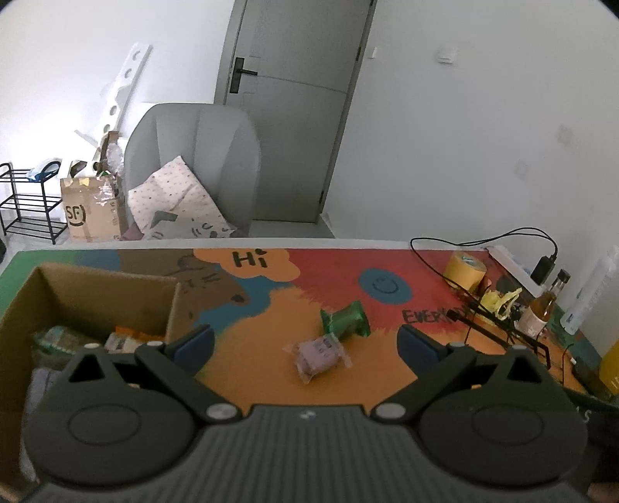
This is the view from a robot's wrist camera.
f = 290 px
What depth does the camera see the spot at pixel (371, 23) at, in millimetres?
1398 millimetres.
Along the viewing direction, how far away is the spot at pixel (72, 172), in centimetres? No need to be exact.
119 centimetres.
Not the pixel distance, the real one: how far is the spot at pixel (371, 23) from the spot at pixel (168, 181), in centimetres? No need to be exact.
168 centimetres.
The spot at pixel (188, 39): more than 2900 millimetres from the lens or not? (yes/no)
No.
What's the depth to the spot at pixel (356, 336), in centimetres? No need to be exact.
36 centimetres.
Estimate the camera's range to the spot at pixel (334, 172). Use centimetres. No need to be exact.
198 centimetres.
